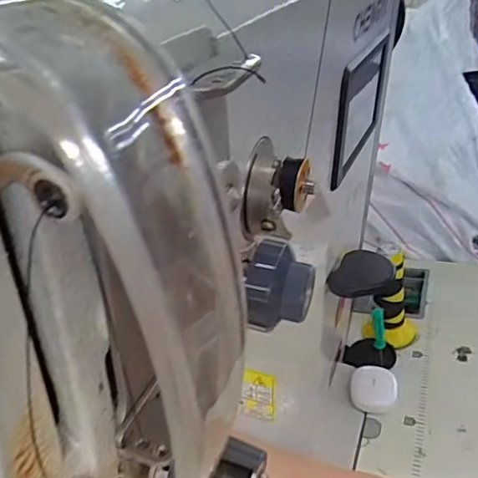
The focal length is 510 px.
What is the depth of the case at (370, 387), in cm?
54.6
